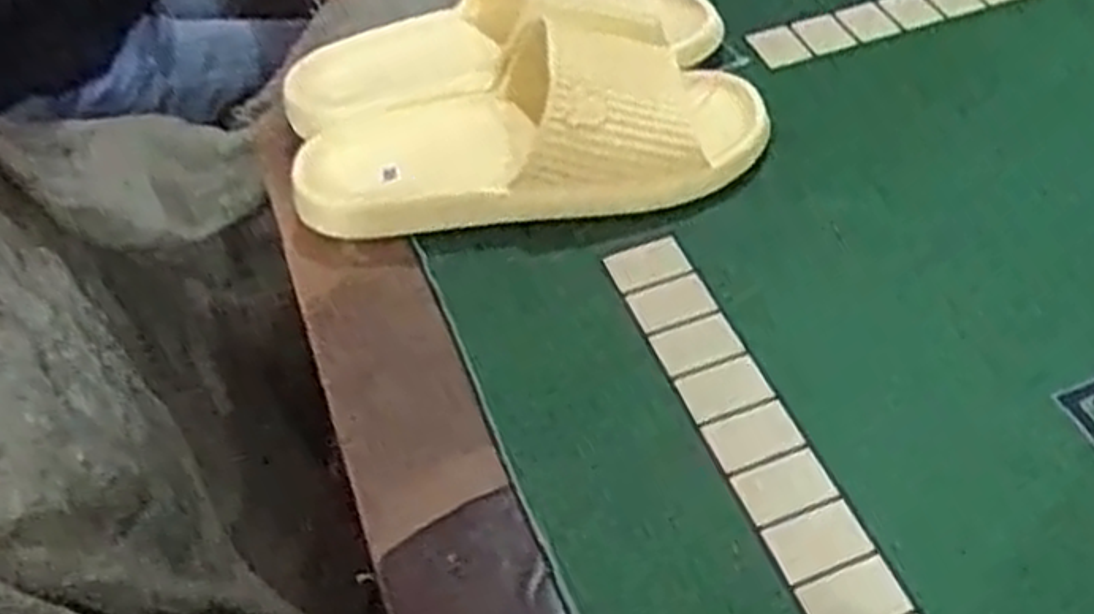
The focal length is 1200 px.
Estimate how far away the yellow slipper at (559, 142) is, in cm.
63.2
